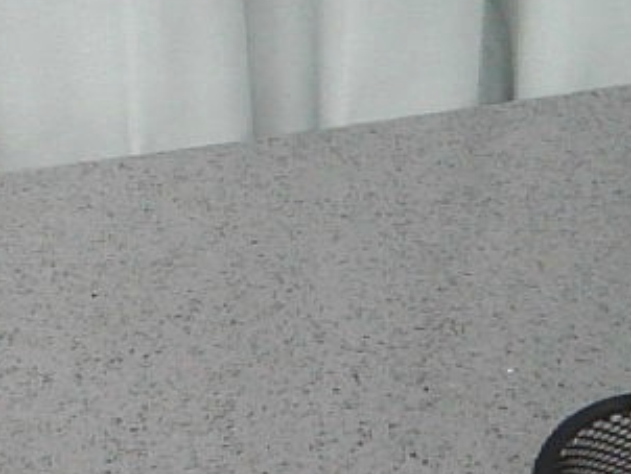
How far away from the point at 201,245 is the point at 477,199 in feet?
0.473

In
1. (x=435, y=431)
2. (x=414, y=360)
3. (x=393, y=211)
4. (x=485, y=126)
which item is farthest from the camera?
(x=485, y=126)

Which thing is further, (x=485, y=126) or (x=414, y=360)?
(x=485, y=126)

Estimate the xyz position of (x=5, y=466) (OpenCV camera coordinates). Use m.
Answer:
(-0.124, 0.092, 0.397)

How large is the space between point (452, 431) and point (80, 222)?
217 mm

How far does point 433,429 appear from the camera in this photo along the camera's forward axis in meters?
0.423

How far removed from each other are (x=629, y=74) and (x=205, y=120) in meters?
0.245

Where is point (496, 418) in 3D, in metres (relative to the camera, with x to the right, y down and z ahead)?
(0.072, 0.074, 0.429)

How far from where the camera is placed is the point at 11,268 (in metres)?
0.490

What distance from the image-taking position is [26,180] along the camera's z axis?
54.6cm

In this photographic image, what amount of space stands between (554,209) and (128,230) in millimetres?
214

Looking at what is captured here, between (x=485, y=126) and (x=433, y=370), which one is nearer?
(x=433, y=370)

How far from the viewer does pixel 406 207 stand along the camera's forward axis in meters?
0.537

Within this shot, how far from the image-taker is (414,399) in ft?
1.427

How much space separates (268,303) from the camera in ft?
1.568

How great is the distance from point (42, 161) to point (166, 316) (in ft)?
0.529

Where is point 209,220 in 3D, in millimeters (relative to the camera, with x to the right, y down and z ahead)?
(-54, -9, 525)

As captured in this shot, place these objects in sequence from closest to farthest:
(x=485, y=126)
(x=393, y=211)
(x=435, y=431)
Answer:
(x=435, y=431), (x=393, y=211), (x=485, y=126)

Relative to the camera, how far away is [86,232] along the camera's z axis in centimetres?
51.4

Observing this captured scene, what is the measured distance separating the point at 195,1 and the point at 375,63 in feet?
0.366

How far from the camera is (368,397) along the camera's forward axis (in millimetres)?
435

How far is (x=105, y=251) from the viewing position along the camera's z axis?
0.503 metres

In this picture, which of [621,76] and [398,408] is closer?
[398,408]
